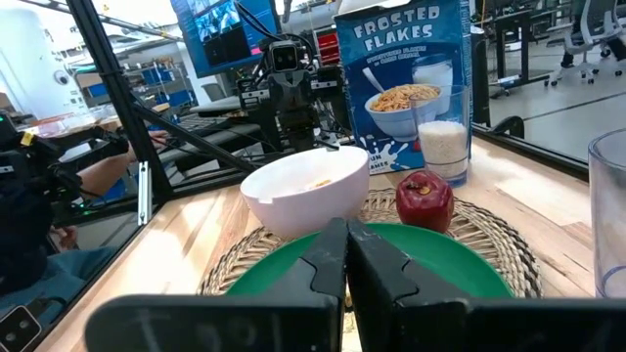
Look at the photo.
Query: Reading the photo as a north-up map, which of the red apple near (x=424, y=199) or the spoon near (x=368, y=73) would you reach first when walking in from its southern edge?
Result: the red apple
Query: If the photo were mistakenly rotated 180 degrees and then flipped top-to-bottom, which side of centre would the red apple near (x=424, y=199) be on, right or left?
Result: left
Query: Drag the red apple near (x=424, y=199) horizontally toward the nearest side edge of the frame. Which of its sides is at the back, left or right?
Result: left
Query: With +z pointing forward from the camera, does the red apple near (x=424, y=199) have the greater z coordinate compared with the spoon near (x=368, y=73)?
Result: no
